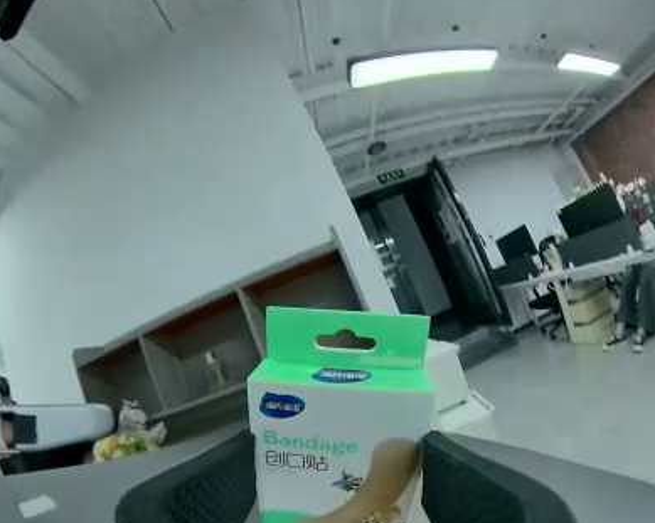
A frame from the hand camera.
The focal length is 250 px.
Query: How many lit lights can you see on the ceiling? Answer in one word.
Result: Two
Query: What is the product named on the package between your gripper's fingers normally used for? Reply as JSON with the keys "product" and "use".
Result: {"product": "bandage", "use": "covering and protecting small cuts or wounds"}
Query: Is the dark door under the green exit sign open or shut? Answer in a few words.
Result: It's open
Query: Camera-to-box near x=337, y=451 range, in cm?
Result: 7.2 cm
